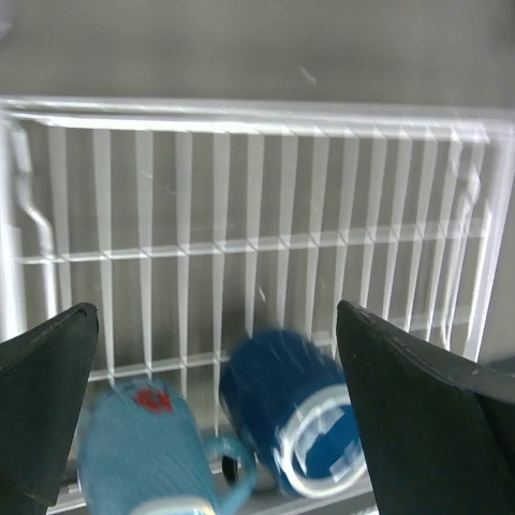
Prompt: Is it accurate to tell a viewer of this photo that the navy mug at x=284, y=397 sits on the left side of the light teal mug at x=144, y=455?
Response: no

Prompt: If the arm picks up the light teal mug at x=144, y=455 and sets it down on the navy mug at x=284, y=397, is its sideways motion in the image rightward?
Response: yes

